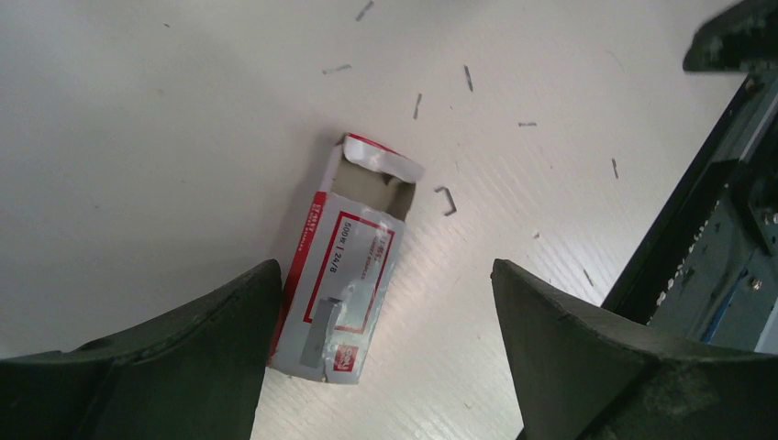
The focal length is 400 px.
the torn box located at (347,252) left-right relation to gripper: Left
